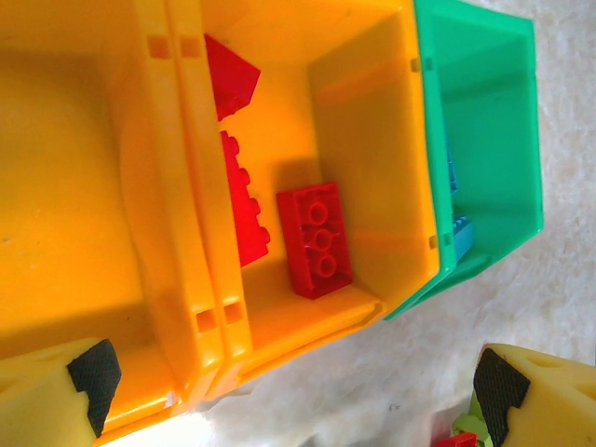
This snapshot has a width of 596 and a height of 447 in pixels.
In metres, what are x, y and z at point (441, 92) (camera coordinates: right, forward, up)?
(0.119, 0.289, 0.106)

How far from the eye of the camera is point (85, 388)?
0.268 ft

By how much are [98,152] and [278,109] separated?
0.104 meters

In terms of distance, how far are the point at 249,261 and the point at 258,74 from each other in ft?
0.303

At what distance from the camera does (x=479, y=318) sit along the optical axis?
14.15 inches

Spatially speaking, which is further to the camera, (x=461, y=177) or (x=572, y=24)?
(x=572, y=24)

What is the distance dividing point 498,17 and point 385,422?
295 millimetres

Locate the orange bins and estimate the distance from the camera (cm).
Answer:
[368,140], 20.2 cm

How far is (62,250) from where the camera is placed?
0.164 metres

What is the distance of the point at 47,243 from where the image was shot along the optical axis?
0.529 ft

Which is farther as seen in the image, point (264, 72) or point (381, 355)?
point (381, 355)

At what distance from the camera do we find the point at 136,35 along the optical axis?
11.0 centimetres

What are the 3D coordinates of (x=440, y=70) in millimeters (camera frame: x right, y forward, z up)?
(117, 285, 123)

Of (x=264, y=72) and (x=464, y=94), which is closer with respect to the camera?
(x=264, y=72)

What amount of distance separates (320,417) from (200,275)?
184 mm

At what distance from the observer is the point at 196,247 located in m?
0.121

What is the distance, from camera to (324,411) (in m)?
0.256

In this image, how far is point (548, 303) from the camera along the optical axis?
0.444 meters
